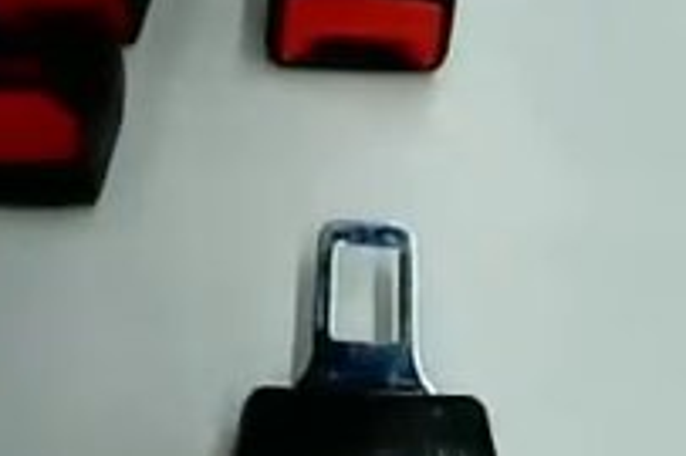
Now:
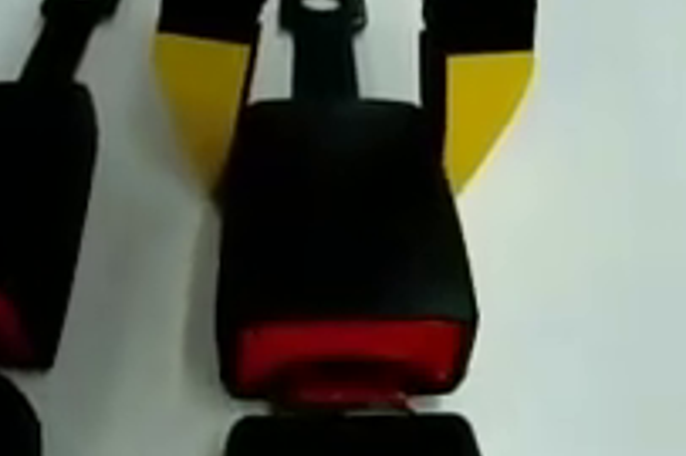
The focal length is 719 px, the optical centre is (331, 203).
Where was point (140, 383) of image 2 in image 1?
[203, 56]
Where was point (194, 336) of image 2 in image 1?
[246, 28]
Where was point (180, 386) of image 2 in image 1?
[235, 58]
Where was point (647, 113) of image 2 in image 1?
out of view
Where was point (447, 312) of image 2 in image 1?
out of view
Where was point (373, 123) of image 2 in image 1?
out of view
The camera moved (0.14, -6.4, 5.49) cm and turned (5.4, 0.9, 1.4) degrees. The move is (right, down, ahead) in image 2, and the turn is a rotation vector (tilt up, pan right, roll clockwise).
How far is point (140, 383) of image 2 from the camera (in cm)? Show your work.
Match in image 1: (203, 56)
Lens distortion: too large to triangulate
Depth ≈ 15.7 cm
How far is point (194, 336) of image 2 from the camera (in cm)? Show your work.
Match in image 1: (246, 28)
Lens distortion: small
Corrected for the turn = (246, 28) rotated by (-5.4, -0.9, -1.4) degrees = (233, 100)
Disparity in y = 100 − 336 = -236 px
Pixels from centre = 100 − 203 = -103 px
Depth = (focal length × move down − pixels from centre × move ahead) ÷ disparity = (719 × (-6.4) − (-103) × 5.49) ÷ (-236) = (-4601.6 − (-565.47)) ÷ (-236) = -4036.13 ÷ (-236) = 17.1 cm
